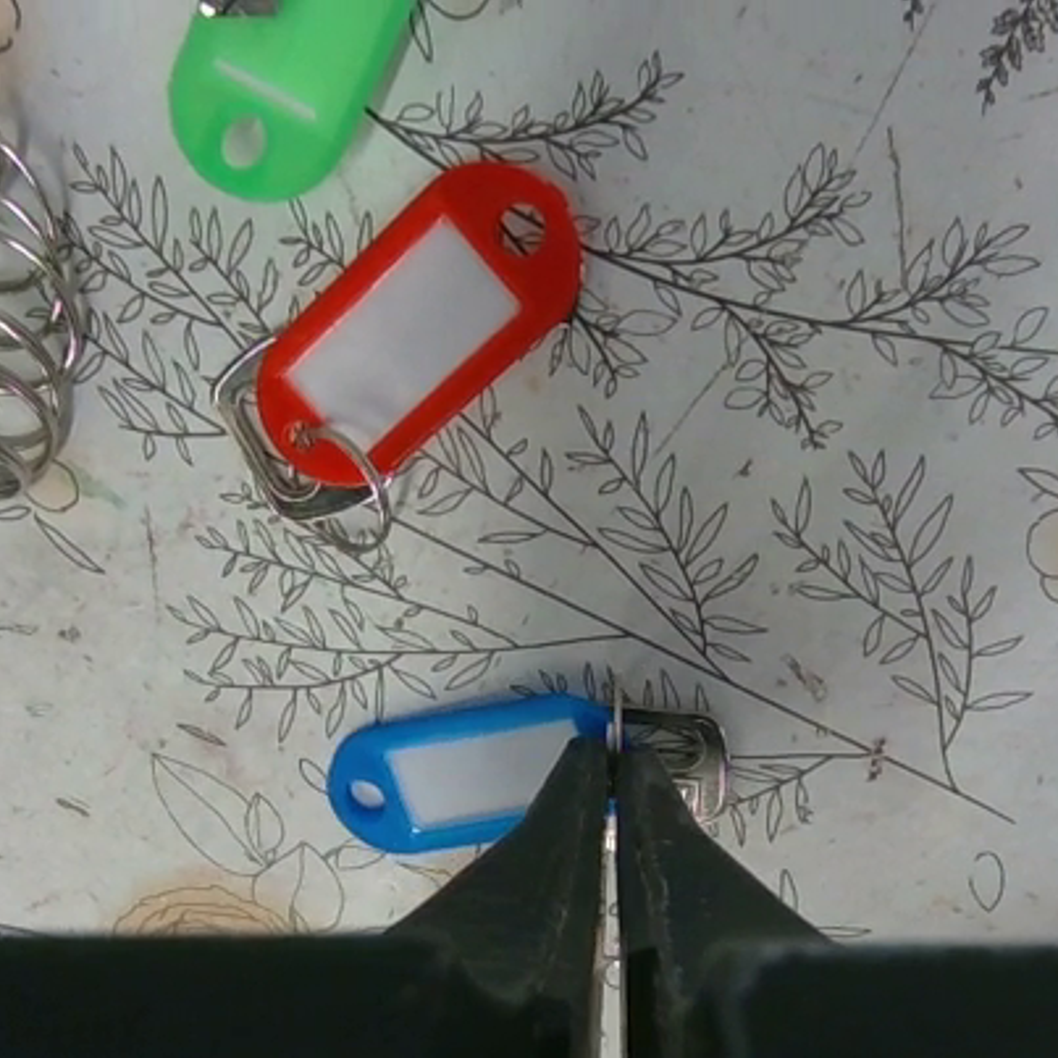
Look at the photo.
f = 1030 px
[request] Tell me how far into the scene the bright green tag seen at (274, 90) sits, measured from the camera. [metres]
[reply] Looks like 0.11 m.
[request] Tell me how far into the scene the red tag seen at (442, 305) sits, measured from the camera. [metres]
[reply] Looks like 0.13 m.
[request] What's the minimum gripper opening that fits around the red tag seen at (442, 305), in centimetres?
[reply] My estimate is 2 cm.
